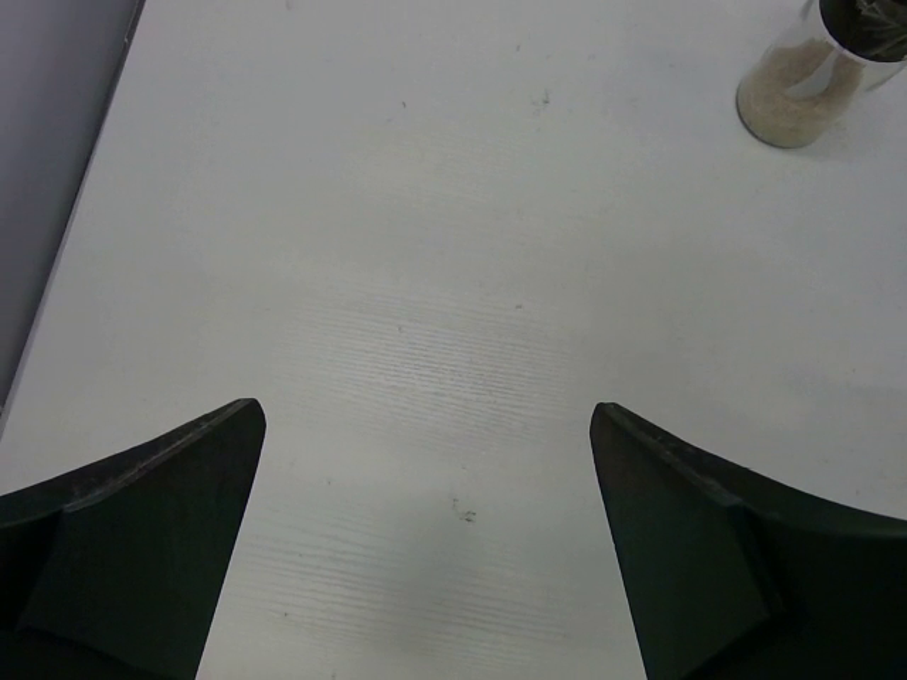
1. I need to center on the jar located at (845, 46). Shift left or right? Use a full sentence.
Relative to the end effector, the jar located at (845, 46) falls on the right.
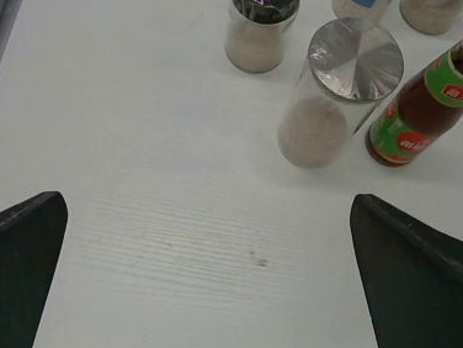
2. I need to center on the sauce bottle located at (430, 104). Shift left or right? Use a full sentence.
Relative to the end effector, the sauce bottle located at (430, 104) falls on the right.
